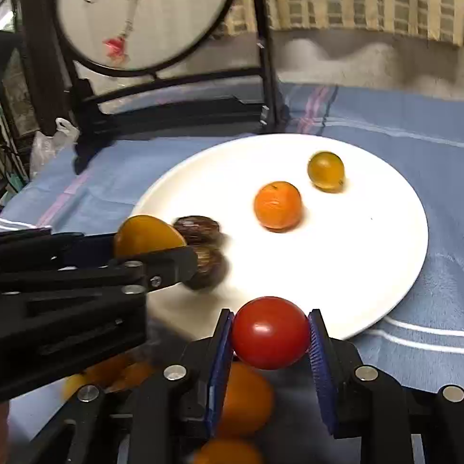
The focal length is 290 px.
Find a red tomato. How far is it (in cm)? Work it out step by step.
Position in the image: (271, 328)
Edges: (270, 296), (270, 369)
Span in the image = 369 - 296 = 73 px
Real span ~ 2.8 cm
Depth = focal length * real span / span in the image = 290 * 2.8 / 73 = 11.1 cm
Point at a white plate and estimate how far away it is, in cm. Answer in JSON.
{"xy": [353, 257], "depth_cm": 23.0}
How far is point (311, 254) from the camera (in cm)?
23.8
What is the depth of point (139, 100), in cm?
59.7
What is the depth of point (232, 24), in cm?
71.3
